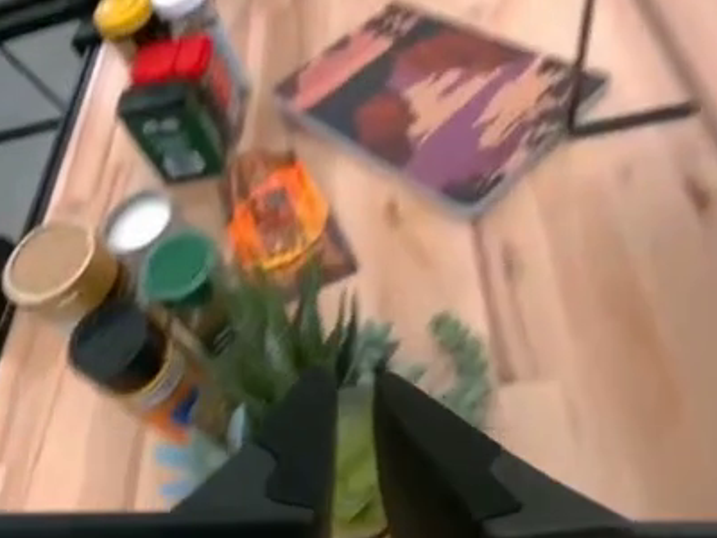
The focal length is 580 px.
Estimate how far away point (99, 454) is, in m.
0.379
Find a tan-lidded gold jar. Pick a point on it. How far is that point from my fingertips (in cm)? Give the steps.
Where the fingertips would meet: pixel (358, 391), depth ≈ 10.9 cm
Tan-lidded gold jar: pixel (67, 273), depth ≈ 32.3 cm
Forward = object depth - fingertip depth = 32.3 - 10.9 = 21.4 cm
Right of the fingertips ≈ -14.2 cm
Down from the fingertips ≈ -2.9 cm
Total distance = √(forward² + right² + down²) = √(21.4² + (-14.2)² + (-2.9)²) = 25.8 cm
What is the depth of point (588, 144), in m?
0.398
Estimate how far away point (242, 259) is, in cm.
42.6
